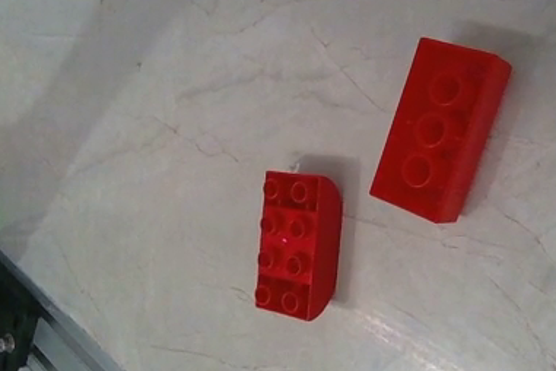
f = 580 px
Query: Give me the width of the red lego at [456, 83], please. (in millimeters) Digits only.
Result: 36
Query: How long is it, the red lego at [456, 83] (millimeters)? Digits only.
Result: 64
